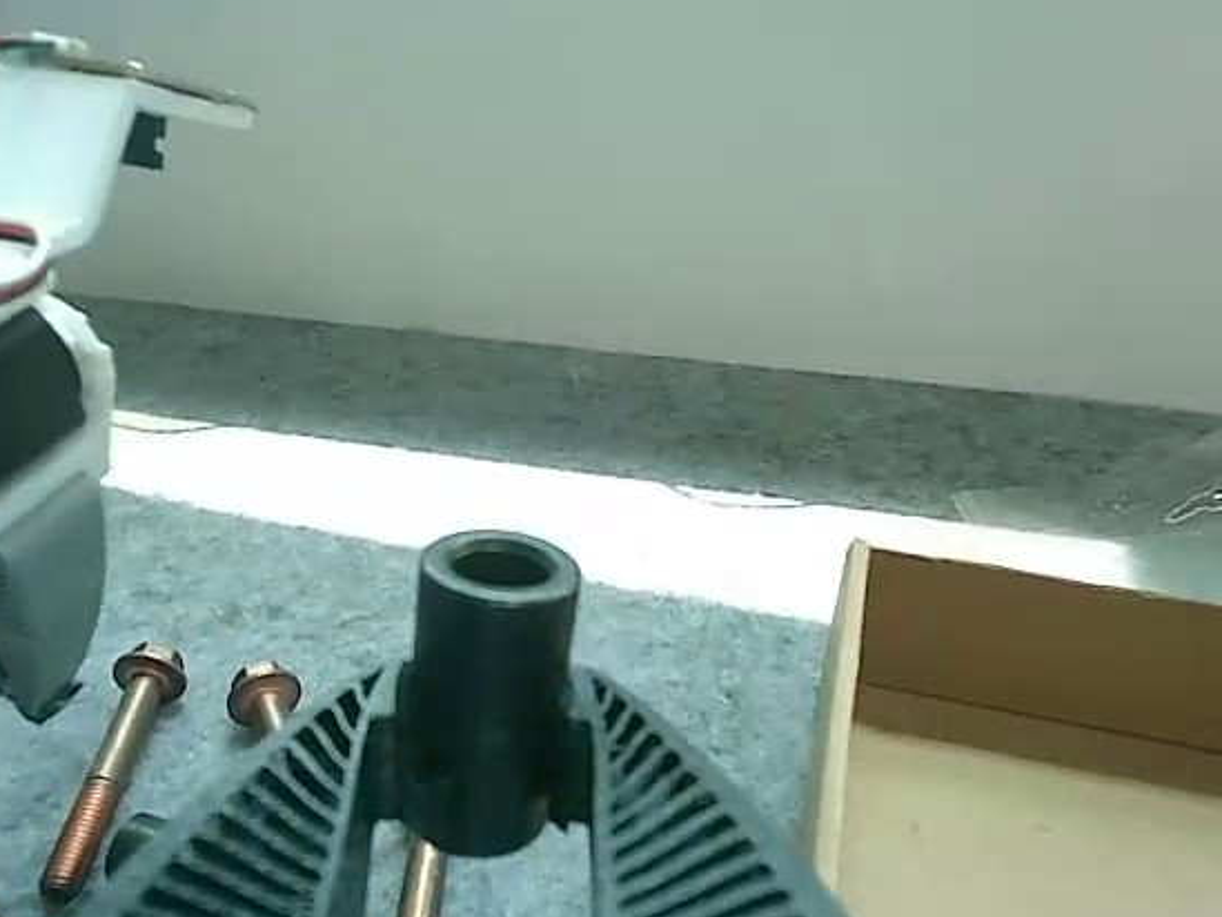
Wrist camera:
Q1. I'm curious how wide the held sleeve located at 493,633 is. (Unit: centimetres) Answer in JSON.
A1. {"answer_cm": 1.9}

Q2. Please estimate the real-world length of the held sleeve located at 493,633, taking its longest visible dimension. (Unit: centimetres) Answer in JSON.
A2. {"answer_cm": 3.9}

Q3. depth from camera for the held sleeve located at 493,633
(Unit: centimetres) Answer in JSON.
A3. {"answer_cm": 10.9}

